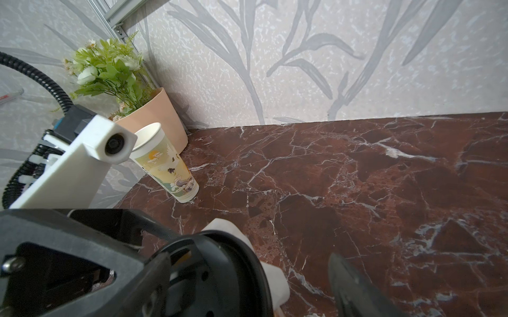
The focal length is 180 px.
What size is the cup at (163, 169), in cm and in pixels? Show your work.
Physical size ≈ 17.9 cm
Edges: (139, 130), (183, 202)
Size in the image = √((183 − 139)² + (202 − 130)²) = 84 px
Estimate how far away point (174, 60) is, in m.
0.571
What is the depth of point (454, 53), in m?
0.300
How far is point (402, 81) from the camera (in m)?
0.354
